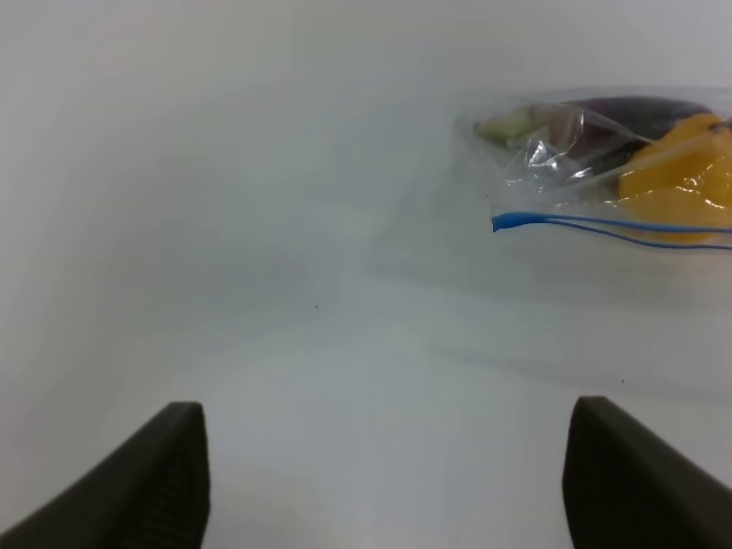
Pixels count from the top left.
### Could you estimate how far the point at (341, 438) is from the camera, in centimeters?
35.3

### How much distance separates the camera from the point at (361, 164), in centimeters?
47.7

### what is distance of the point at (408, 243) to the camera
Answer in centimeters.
43.8

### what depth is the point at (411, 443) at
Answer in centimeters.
35.5

